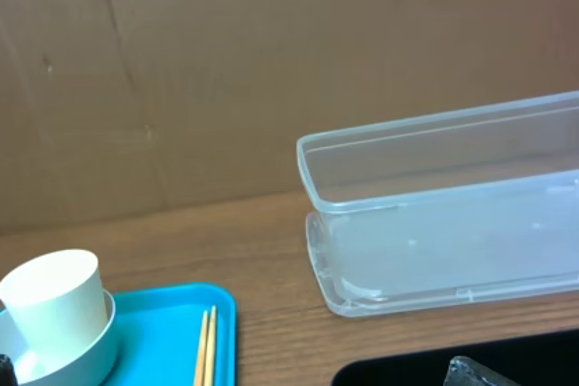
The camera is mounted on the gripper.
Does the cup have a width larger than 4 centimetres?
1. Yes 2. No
1.
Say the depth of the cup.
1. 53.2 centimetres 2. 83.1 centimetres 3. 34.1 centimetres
3.
